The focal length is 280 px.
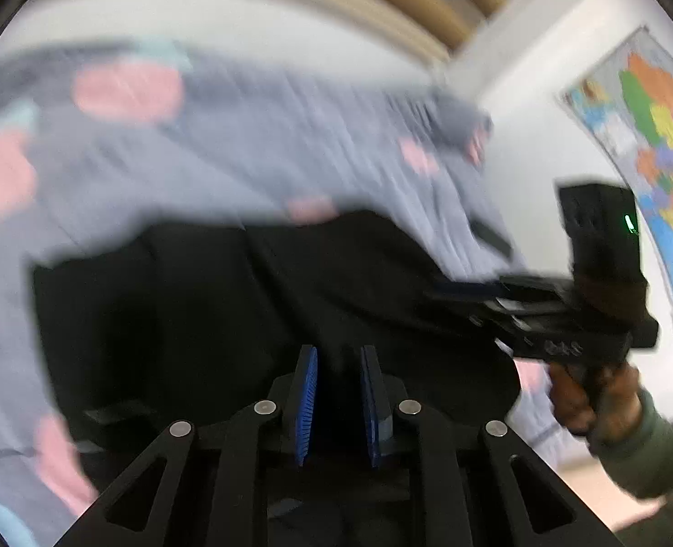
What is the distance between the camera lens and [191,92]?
1.131 feet

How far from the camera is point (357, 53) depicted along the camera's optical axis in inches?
22.76

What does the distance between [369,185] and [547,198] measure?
2.254 ft

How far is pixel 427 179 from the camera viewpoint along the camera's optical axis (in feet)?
2.043

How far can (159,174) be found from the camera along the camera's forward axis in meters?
0.273

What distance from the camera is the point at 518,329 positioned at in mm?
138

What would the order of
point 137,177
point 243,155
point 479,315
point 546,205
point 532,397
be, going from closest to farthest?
1. point 479,315
2. point 137,177
3. point 243,155
4. point 532,397
5. point 546,205

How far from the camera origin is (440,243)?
0.528 m

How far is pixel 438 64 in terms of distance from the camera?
0.685m

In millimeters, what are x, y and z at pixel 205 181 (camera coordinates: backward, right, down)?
(-306, -160, -112)

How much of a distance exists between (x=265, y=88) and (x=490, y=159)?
2.611 ft

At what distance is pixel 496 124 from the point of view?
0.780 m

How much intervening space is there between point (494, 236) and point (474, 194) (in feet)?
0.421

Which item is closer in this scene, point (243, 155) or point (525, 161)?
point (243, 155)

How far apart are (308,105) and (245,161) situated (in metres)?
0.226

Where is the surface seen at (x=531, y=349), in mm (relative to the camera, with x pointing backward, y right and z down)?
(-132, 114, 44)

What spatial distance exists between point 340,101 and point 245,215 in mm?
412

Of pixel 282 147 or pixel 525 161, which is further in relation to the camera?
pixel 525 161

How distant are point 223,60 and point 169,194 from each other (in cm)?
34.1

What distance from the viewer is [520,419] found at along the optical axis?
43.1cm

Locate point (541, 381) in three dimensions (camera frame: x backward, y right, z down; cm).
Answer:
(-52.8, 51.0, 26.5)

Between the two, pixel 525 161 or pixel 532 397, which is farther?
pixel 525 161

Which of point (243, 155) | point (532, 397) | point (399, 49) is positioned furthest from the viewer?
point (399, 49)
